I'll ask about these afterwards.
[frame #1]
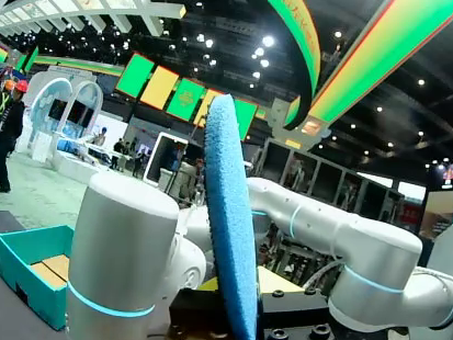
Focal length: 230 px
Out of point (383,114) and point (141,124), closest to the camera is point (383,114).
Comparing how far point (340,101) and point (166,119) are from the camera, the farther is point (166,119).
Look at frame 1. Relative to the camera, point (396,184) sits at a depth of 5.9 metres.
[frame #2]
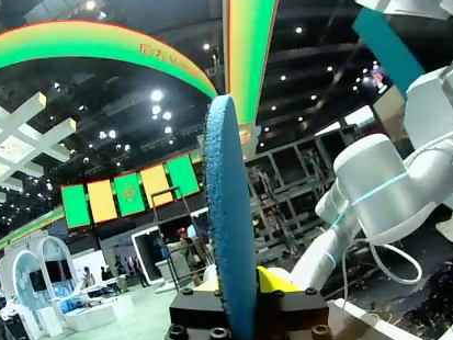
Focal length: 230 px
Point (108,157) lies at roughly 6.9 metres from the camera.
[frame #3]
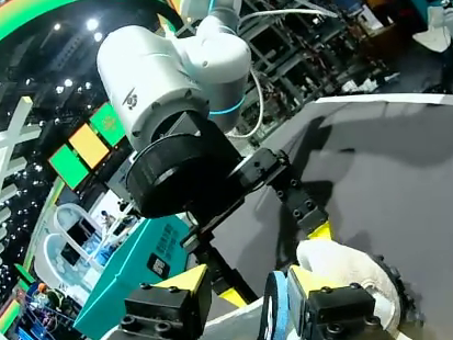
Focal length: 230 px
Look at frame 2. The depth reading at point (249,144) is 7.5 metres.
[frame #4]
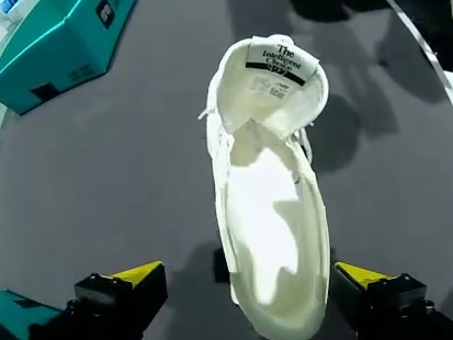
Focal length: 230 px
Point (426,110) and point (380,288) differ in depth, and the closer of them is point (380,288).
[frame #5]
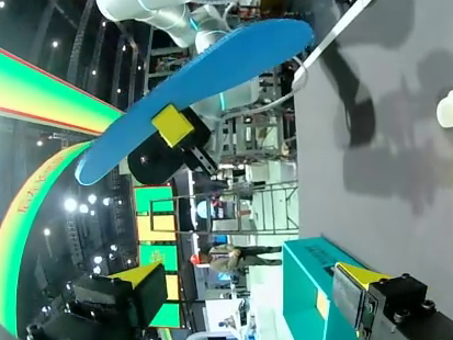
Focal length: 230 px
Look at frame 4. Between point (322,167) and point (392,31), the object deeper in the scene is point (392,31).
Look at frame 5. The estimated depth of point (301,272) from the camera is 0.7 metres.
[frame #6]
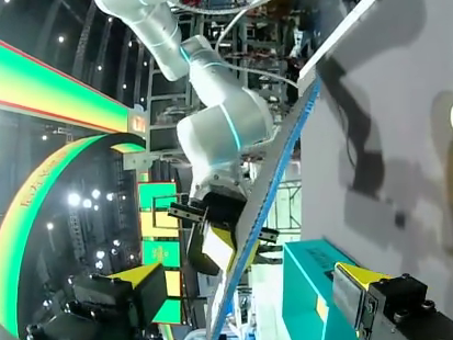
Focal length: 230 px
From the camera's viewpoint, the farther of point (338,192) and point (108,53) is point (108,53).
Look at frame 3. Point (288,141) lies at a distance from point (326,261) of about 0.6 metres.
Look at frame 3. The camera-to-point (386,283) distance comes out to 0.1 metres.
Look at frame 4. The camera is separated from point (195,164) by 0.3 metres.
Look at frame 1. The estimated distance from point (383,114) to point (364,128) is 1.0 metres.
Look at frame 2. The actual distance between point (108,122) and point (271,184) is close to 5.1 metres.
